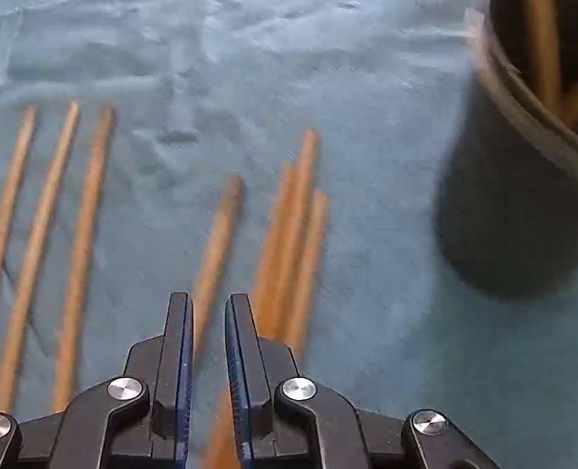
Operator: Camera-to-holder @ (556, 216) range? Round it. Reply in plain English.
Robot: About 9 cm from the camera.
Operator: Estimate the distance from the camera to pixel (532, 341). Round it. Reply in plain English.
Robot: Pixel (532, 341) sits about 15 cm away.
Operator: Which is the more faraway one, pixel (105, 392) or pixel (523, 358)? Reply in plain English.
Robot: Pixel (523, 358) sits farther back.
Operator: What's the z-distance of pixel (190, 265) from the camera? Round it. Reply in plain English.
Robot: 18 cm or so.
